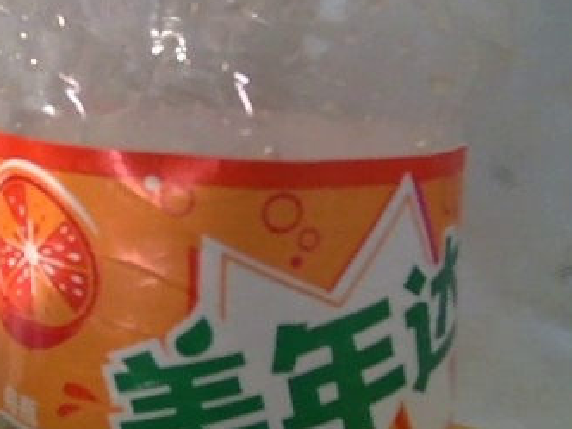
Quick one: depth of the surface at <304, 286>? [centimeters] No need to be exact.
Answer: 6 centimeters
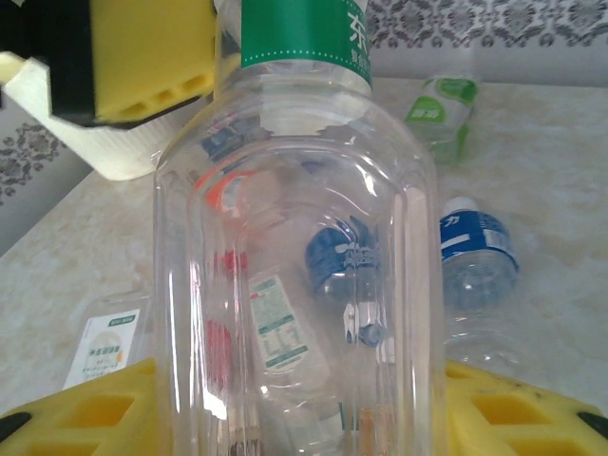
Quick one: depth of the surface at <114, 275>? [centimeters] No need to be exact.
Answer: 46 centimeters
